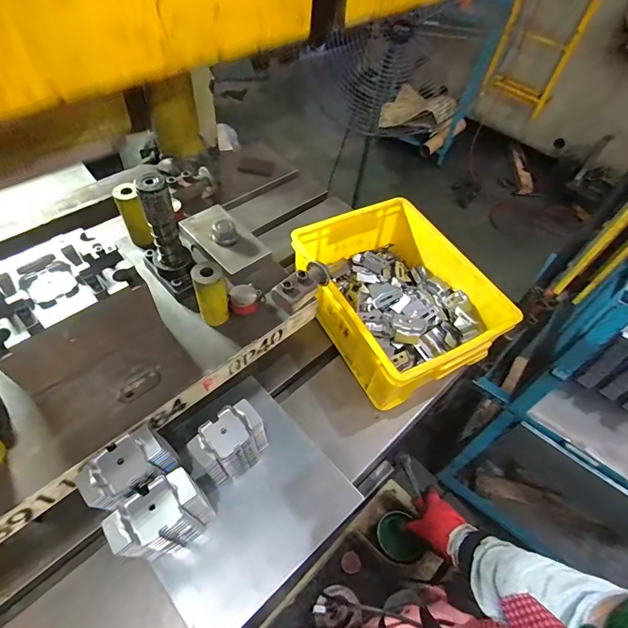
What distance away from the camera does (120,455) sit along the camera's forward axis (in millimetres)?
451

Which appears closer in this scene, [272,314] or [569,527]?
[272,314]

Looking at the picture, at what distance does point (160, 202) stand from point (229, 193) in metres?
0.557

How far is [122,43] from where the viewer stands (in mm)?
130

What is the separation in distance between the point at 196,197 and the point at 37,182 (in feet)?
2.016

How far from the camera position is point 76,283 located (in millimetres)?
487

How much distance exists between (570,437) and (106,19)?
3.849 feet

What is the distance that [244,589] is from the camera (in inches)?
20.19

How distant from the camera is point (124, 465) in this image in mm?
449

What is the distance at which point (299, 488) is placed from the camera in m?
0.581

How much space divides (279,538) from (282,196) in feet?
2.450

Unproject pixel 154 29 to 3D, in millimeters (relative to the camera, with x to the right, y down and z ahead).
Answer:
(-54, -97, 134)

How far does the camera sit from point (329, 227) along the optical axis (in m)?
0.751

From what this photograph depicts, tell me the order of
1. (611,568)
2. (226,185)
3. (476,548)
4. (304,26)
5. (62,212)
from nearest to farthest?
(304,26), (476,548), (62,212), (226,185), (611,568)

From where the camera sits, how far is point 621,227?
617mm

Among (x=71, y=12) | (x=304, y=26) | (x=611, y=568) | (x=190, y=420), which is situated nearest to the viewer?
(x=71, y=12)

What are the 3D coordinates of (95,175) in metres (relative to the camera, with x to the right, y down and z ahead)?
(-0.596, -0.378, 1.070)

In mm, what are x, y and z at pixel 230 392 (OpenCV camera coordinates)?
(-140, 132, 659)

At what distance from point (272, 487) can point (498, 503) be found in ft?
3.771

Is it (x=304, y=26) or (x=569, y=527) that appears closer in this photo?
(x=304, y=26)

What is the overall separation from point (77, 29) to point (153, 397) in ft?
1.519

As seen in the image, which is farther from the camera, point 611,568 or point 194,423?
point 611,568

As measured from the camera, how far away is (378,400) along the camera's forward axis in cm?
65.7
